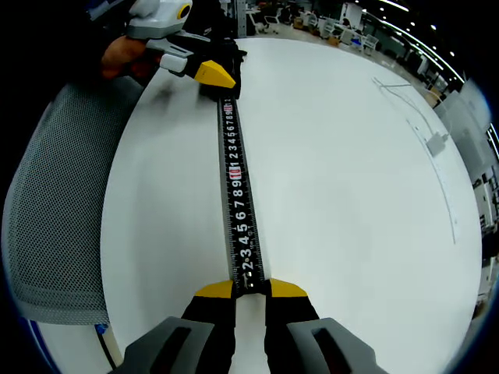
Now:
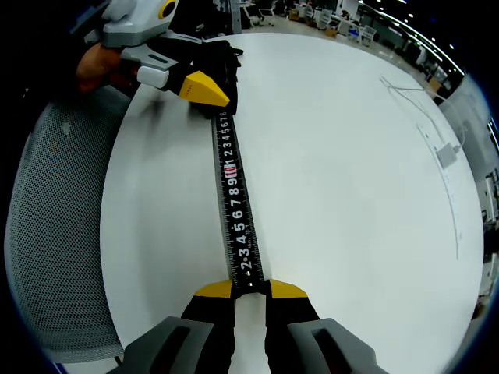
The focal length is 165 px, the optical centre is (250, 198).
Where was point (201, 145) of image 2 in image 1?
[206, 122]
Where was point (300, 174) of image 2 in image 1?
[291, 146]
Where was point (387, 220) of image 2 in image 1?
[374, 191]
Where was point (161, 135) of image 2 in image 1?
[171, 116]
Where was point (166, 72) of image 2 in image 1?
[185, 59]
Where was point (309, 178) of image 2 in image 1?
[299, 149]
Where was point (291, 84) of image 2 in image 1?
[286, 81]
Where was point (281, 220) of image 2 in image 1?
[274, 180]
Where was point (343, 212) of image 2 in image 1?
[331, 178]
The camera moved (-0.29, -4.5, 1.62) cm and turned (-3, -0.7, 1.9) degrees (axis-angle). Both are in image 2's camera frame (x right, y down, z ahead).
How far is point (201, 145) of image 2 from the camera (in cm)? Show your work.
Match in image 1: (206, 122)
Lens distortion: too large to triangulate
Estimated depth ≈ 16.3 cm
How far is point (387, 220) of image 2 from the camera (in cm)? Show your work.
Match in image 1: (374, 191)
Lens distortion: too large to triangulate
Estimated depth ≈ 13.5 cm
